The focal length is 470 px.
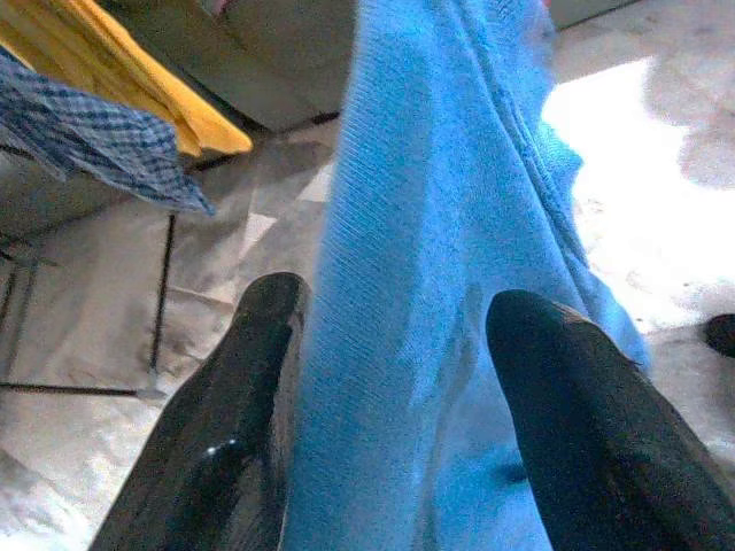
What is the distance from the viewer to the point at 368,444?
0.248 feet

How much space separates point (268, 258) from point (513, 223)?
3.311ft

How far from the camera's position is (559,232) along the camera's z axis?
0.130 metres

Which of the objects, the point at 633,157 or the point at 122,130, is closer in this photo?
the point at 122,130

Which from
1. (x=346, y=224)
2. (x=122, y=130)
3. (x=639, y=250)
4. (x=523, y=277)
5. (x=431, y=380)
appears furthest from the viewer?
(x=639, y=250)

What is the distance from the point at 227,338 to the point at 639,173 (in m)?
0.930

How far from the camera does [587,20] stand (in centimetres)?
96.0

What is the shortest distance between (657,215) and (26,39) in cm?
104.7

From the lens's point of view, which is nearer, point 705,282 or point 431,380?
point 431,380

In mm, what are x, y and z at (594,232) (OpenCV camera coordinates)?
(396, -75, 822)

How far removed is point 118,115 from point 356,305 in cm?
63.8

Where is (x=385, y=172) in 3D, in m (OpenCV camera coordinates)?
(0.002, -0.017, 0.079)

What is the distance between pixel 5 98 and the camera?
61.8 cm

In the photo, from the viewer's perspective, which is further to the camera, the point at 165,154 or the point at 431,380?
the point at 165,154

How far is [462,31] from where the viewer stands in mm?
95

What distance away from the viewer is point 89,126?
583 millimetres

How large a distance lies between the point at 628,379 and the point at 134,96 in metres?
0.911

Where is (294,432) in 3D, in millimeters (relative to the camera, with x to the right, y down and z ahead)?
(-12, 24, 71)

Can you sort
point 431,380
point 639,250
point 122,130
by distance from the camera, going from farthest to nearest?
1. point 639,250
2. point 122,130
3. point 431,380

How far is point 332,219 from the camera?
0.074 meters

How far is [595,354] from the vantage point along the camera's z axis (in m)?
0.069

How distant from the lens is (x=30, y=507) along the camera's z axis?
45.18 inches

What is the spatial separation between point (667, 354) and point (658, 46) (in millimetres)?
603
